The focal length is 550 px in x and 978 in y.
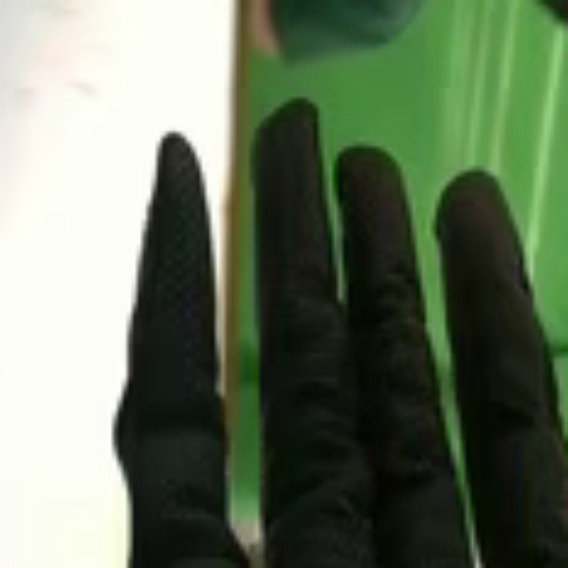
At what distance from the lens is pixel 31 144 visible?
231mm

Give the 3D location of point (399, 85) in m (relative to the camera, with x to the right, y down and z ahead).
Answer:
(0.286, -0.276, 1.354)

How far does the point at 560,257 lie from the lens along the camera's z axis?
134.6 cm

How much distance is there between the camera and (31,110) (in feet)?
0.754

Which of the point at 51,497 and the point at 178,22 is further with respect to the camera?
the point at 178,22

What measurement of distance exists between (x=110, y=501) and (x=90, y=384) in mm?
49

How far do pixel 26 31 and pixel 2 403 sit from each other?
0.078 m

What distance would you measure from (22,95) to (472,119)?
1.267m

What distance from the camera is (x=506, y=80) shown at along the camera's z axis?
4.328ft

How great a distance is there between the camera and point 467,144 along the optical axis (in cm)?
134.9

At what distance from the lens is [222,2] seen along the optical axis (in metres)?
0.428

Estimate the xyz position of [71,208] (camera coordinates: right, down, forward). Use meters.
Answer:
(-0.091, -0.018, 0.262)

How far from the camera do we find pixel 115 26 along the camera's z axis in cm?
28.4

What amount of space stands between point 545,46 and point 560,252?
0.978 feet

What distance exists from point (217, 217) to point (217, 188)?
13 millimetres

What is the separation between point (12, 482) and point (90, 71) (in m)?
0.104

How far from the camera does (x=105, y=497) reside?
314 millimetres

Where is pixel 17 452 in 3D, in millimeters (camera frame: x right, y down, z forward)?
(-104, 38, 239)

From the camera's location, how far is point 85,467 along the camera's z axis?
0.292 meters
